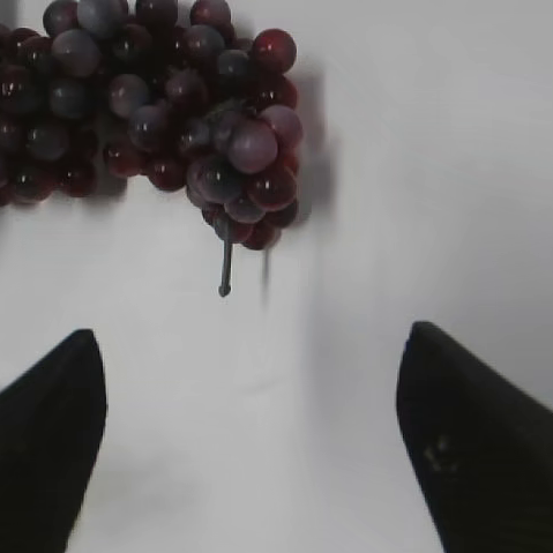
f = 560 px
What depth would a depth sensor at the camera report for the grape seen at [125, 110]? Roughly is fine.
23 centimeters.
